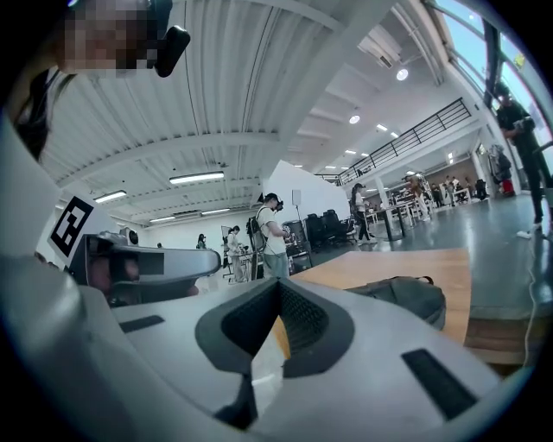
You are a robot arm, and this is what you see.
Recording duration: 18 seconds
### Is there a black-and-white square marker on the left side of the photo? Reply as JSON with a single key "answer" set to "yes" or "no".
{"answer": "yes"}

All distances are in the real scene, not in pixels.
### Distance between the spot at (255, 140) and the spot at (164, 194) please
about 10.8 ft

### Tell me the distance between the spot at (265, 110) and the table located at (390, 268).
about 7.9 ft

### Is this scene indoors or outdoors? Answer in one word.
Indoors

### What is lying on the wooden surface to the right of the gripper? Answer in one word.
Bag

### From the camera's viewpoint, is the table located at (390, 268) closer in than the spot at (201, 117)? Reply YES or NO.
YES

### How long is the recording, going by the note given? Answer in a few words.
18 seconds

